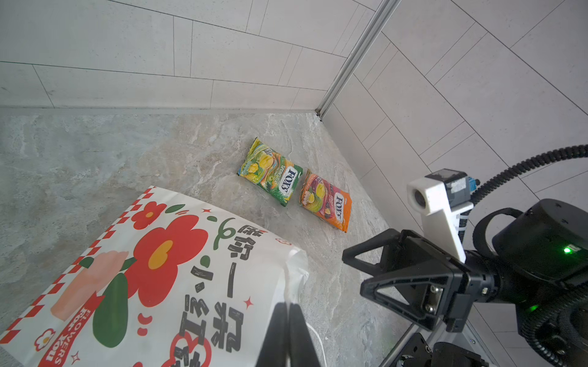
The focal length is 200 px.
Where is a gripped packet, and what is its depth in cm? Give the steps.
Pixel: (266, 168)
Edges: (246, 156), (294, 188)
Apparent size = √((294 − 246)² + (188 − 156)²) = 58 px
Actual size ≈ 15.2 cm
Distance from the camera = focal length × actual size / apparent size = 200 × 15.2 / 58 = 52.4 cm
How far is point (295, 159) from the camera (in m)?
0.64
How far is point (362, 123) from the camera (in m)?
0.73
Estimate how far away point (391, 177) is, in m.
0.69
